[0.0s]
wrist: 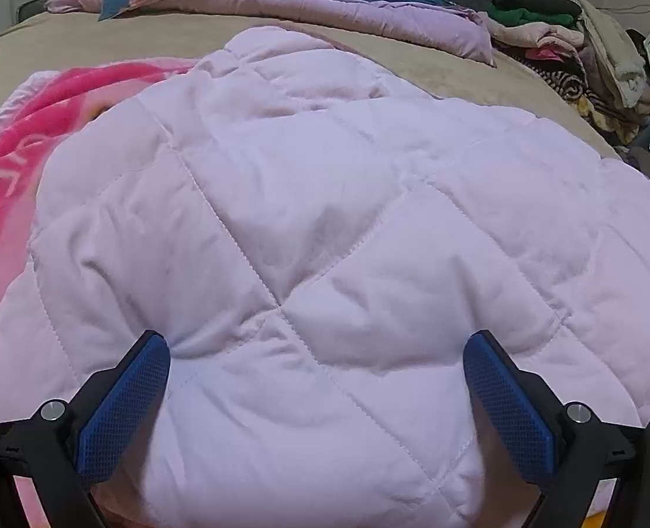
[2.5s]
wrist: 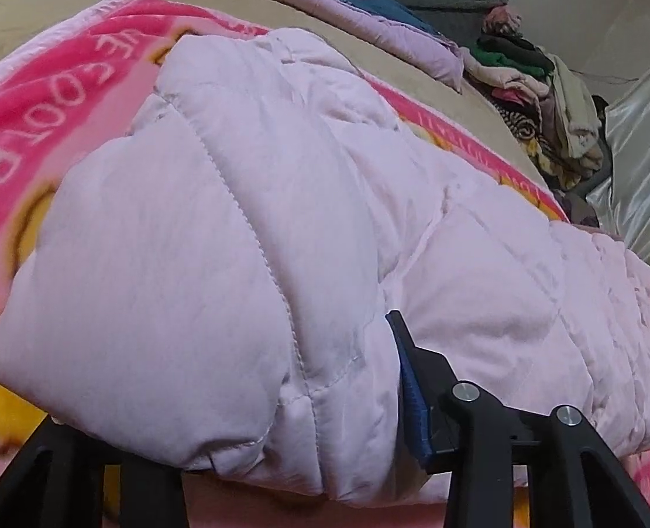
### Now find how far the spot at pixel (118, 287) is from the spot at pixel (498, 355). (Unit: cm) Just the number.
13

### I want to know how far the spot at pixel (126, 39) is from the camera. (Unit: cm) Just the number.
33

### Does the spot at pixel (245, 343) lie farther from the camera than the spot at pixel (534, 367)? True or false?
false

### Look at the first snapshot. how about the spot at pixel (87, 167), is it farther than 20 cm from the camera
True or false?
false

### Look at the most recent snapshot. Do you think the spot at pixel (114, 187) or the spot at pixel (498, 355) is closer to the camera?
spot at pixel (114, 187)

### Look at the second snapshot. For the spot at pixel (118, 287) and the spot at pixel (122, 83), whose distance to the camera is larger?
spot at pixel (122, 83)

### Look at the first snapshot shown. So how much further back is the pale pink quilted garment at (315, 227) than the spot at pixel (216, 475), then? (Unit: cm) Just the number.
3

